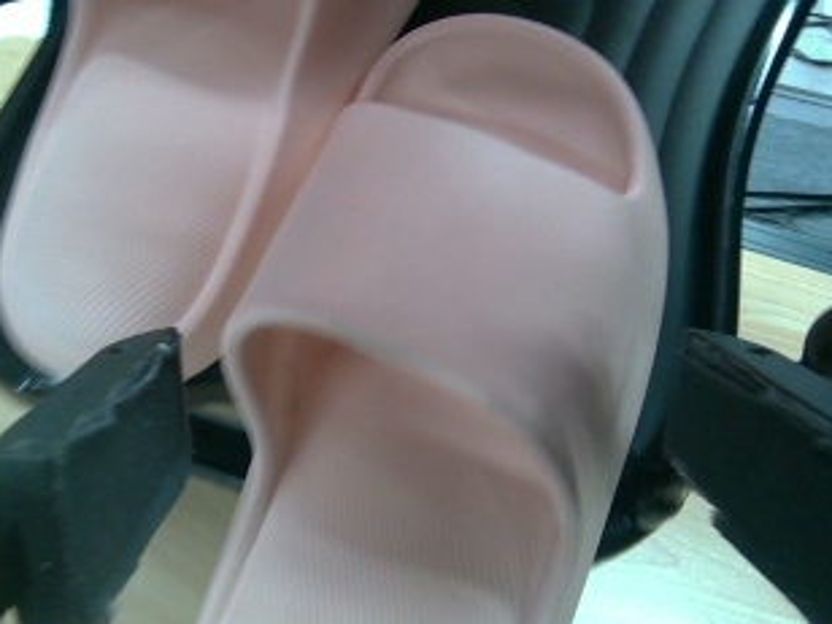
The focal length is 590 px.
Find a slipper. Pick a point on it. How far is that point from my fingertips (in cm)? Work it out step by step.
Where the fingertips would meet: at (420, 357), depth ≈ 11.2 cm
Slipper: at (452, 425), depth ≈ 15.8 cm
Forward = object depth − fingertip depth = 15.8 − 11.2 = 4.6 cm
Right of the fingertips ≈ 1.2 cm
Down from the fingertips ≈ 2.1 cm
Straight-line distance = √(forward² + right² + down²) = √(4.6² + 1.2² + 2.1²) = 5.2 cm
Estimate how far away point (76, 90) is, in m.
0.20
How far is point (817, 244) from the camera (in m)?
1.20
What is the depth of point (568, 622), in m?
0.14
